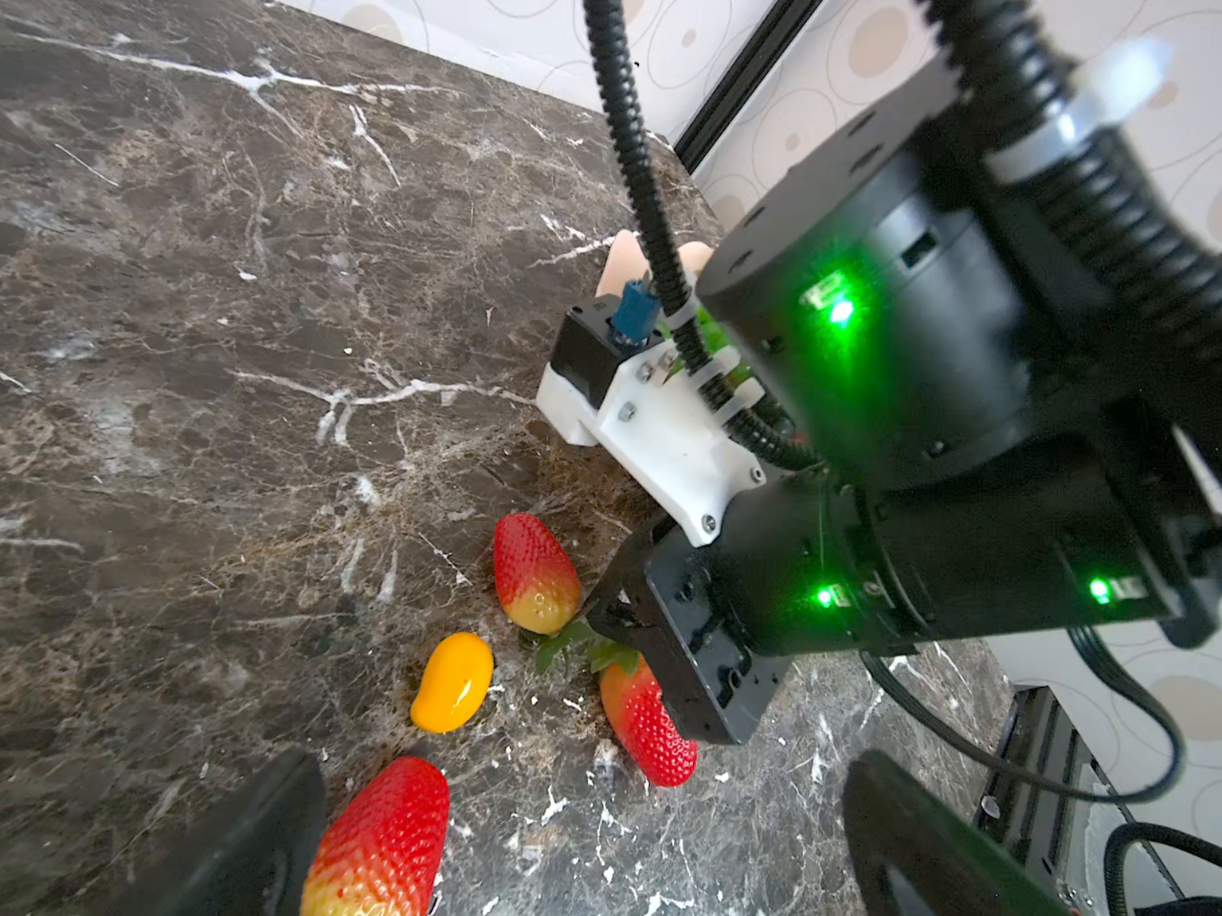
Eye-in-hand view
Tip to tip, the red-and-yellow strawberry at [533, 572] measures about 2.3 in.
The yellow-orange oval fruit at [453, 688] measures 1.0 in across.
To grasp the red-and-yellow strawberry at [533, 572], the gripper must open about 1.4 in.
The red-and-yellow strawberry at [533, 572] lies at roughly 9.7 in from the camera.
Looking at the yellow-orange oval fruit at [453, 688] and the red strawberry at [665, 754], what sits nearer the lens is the yellow-orange oval fruit.
